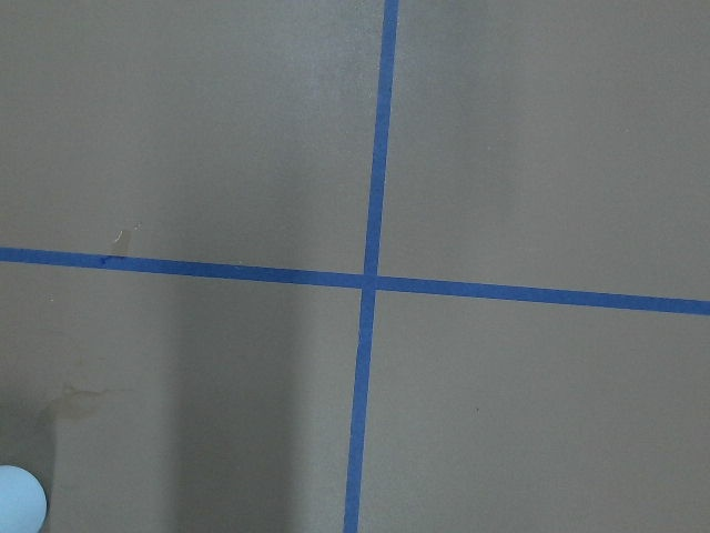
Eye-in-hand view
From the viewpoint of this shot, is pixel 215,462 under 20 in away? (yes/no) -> yes
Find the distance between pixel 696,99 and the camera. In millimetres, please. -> roughly 371 mm
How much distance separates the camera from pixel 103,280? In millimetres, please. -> roughly 367 mm
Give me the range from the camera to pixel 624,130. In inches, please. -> roughly 14.6 in
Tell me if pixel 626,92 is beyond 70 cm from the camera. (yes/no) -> no
